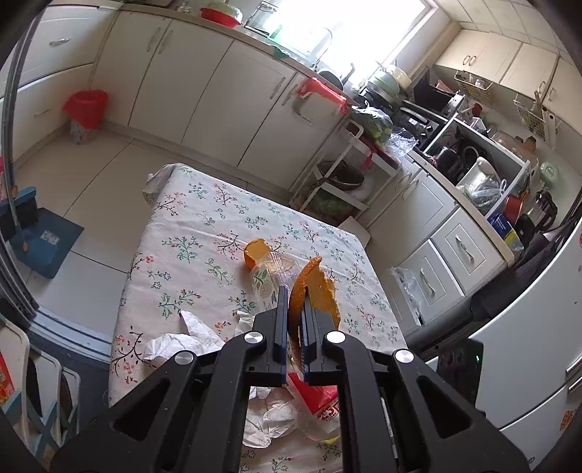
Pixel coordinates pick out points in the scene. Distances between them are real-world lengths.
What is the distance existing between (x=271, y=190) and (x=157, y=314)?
1267 millimetres

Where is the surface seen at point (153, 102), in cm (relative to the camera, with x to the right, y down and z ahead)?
(-72.9, -71.8, 87.8)

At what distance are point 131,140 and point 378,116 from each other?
1.37 m

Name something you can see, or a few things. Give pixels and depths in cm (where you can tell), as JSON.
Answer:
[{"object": "blue dustpan", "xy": [40, 237]}, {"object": "floral table", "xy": [189, 226], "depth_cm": 30.0}, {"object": "red-lined bin", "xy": [86, 113]}]

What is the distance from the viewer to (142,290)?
0.647 ft

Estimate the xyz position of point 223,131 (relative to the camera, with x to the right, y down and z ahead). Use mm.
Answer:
(-363, -575, 1093)

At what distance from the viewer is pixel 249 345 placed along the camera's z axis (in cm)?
7.1

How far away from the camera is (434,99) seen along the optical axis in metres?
1.23

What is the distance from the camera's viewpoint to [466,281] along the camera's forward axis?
0.68 meters

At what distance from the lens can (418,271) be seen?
898mm

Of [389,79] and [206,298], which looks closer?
[206,298]

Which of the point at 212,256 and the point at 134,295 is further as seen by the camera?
the point at 212,256

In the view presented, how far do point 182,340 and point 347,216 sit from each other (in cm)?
124.1

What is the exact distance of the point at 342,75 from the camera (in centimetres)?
132.3

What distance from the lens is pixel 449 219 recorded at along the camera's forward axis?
0.82 meters

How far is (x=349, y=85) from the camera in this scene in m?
1.40

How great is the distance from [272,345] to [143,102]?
134.8cm

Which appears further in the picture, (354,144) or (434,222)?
(354,144)
